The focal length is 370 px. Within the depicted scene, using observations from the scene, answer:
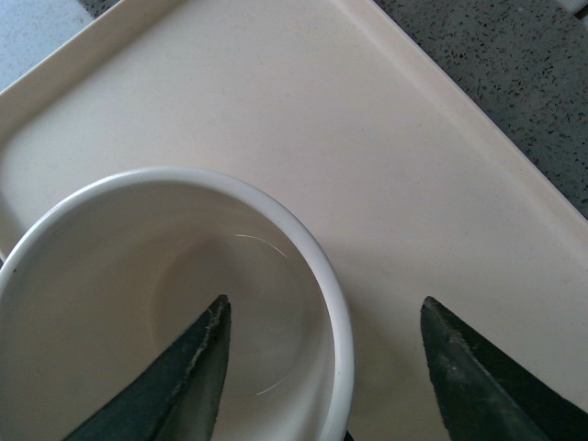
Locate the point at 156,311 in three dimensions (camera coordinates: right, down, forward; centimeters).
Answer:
(-6.5, 4.1, 17.2)

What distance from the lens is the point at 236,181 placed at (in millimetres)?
94

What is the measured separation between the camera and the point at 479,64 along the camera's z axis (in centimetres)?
18.8

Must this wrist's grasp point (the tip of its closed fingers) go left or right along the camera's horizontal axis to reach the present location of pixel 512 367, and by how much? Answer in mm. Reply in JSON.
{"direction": "right", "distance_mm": 35}

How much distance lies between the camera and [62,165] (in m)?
0.186

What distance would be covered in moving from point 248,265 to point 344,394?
10.0 centimetres

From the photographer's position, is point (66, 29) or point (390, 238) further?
point (66, 29)

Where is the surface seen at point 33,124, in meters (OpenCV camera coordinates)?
(-0.137, -0.053, 0.190)

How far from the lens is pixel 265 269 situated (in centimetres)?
17.4

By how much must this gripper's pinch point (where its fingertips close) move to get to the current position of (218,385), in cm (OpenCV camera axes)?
(-2.6, 1.6, -1.3)

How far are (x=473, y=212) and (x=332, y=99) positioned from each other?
0.293ft

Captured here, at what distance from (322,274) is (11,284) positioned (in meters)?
0.078

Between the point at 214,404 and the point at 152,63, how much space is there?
176 mm

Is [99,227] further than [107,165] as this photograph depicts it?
No

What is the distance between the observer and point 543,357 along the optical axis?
16.5 centimetres

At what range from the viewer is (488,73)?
0.187m

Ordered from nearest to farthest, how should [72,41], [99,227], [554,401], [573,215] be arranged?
[554,401]
[99,227]
[573,215]
[72,41]

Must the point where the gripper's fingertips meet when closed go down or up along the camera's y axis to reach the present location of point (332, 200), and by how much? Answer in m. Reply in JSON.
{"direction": "up", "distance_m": 0.034}

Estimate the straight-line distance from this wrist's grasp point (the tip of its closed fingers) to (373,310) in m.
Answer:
0.078

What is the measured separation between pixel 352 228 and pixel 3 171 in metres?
0.181

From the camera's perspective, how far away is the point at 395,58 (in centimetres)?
18.7

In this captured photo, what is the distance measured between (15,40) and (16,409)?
0.200 meters

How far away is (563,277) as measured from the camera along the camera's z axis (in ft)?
0.557

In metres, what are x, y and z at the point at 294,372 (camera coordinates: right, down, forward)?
(0.000, 0.067, 0.166)

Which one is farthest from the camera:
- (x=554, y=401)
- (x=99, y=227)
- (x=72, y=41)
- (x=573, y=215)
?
(x=72, y=41)

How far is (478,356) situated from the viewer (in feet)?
0.247

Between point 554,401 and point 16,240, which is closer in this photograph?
point 554,401
